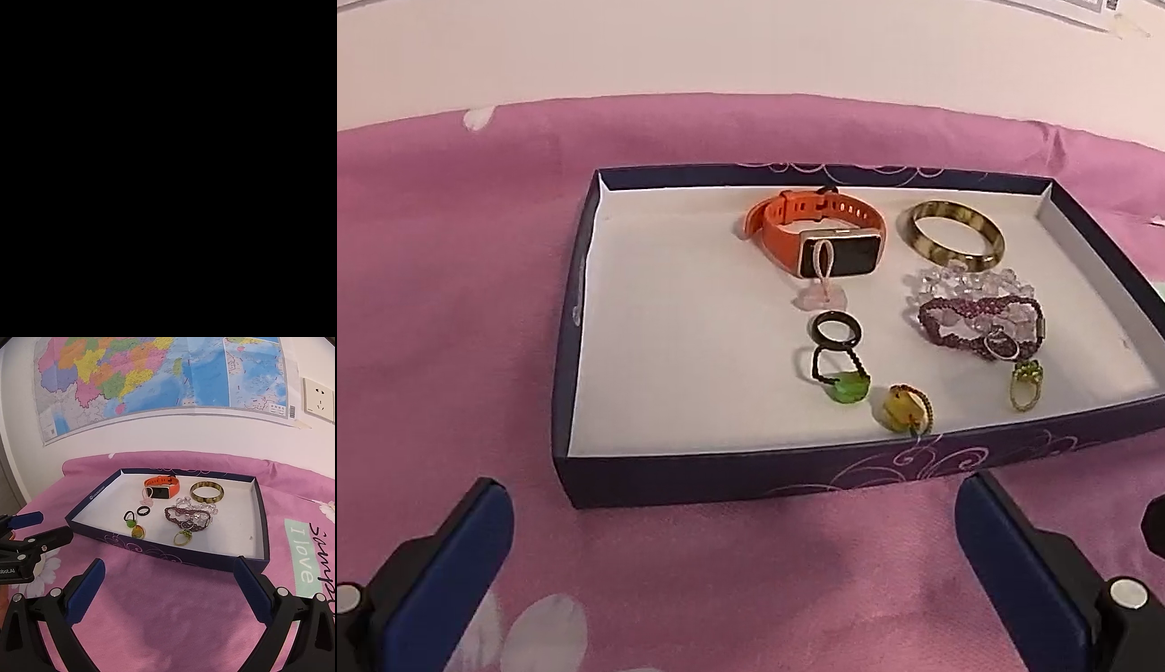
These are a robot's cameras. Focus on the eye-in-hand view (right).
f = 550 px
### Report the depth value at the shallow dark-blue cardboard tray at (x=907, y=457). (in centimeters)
It's about 17.8 cm away.

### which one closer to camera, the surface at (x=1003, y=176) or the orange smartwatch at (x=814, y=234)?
Pretty sure it's the orange smartwatch at (x=814, y=234).

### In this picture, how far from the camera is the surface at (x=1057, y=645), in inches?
Approximately 2.6 in.

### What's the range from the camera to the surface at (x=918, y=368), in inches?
It's roughly 9.2 in from the lens.

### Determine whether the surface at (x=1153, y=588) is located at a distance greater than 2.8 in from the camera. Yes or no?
Yes.

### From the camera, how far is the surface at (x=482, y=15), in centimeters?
Maybe 28.6 cm.

